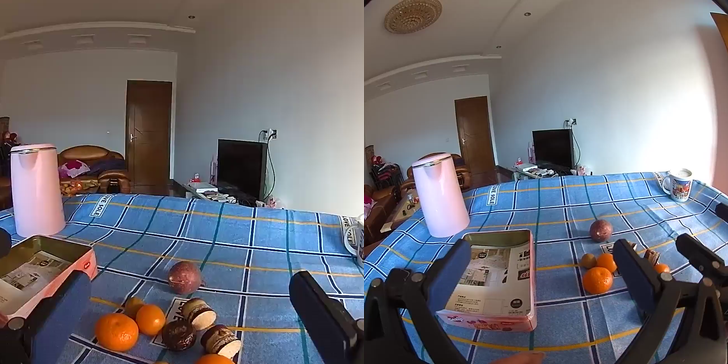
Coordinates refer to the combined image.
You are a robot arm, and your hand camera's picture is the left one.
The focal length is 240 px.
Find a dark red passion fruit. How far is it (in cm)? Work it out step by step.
Pixel: (184, 277)
Endpoints: (167, 281), (201, 275)
Size in the image = √((201 − 167)² + (281 − 275)²) = 35 px
Actual size ≈ 4.8 cm
Depth = focal length × actual size / size in the image = 240 × 4.8 / 35 = 32.9 cm
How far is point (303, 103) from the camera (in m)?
1.406
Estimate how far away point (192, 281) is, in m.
0.315
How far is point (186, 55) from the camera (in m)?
3.621
